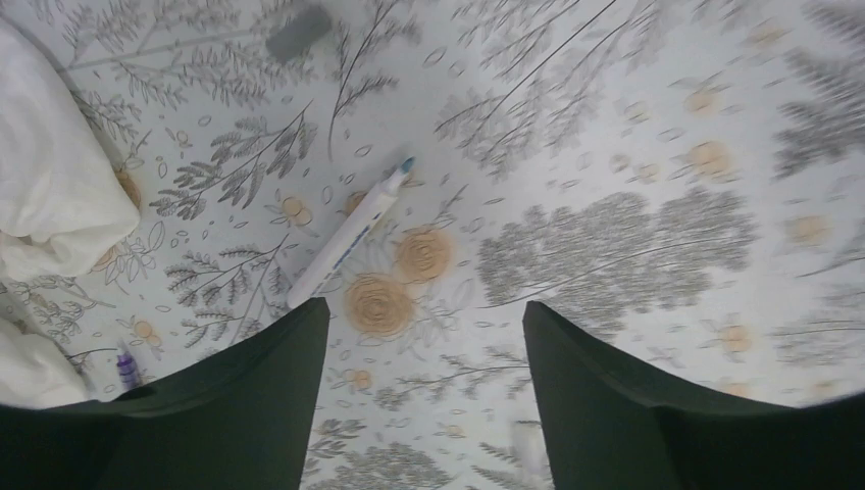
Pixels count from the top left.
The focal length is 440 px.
Q: you're the gripper. is the white pen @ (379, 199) less than 36 millimetres from your fingertips?
A. Yes B. No
A: B
